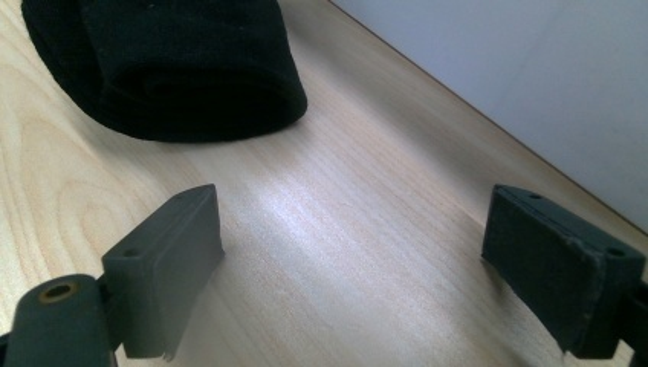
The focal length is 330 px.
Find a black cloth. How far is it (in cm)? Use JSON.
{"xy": [174, 68], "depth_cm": 8.7}
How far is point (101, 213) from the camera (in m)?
0.108
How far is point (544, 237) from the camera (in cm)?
6.8
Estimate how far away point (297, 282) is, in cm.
9.8
